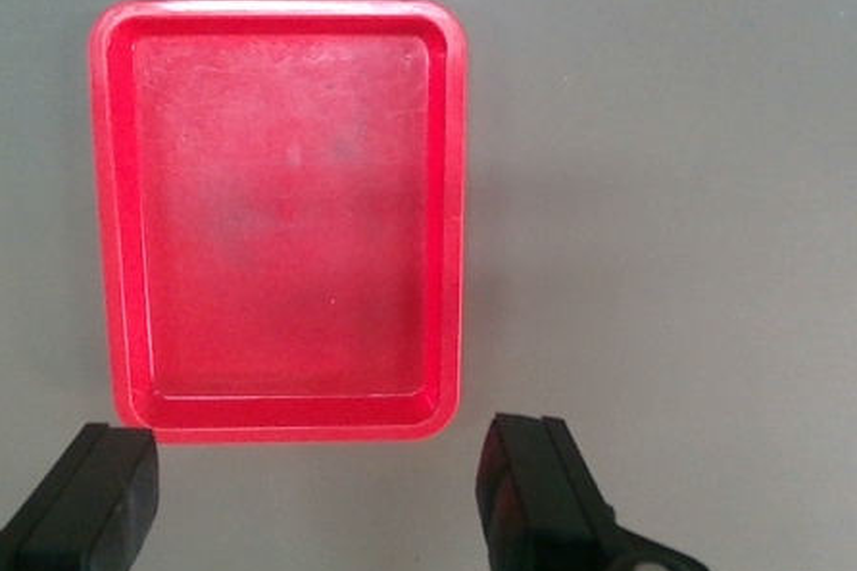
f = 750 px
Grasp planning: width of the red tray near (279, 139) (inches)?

10.4 in

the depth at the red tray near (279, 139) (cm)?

55.8 cm or so.

